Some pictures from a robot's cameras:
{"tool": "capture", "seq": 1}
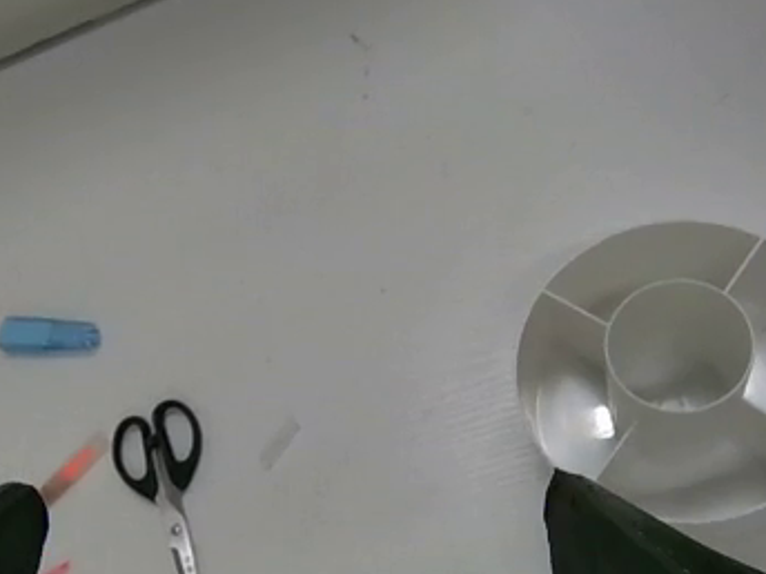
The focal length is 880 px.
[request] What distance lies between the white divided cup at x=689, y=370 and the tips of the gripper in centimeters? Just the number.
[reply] 30.5
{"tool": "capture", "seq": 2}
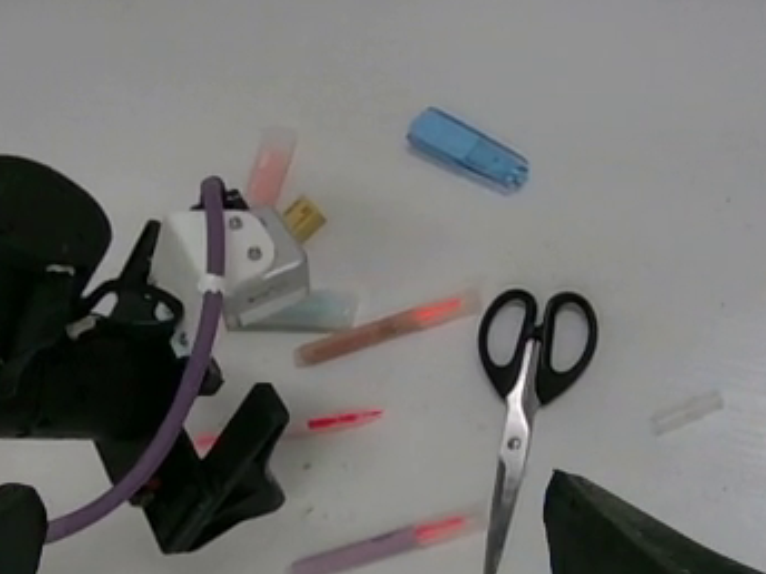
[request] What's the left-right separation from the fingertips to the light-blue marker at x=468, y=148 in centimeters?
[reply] right: 9.4
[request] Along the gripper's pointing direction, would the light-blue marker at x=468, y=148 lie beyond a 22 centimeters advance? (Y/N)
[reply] Y
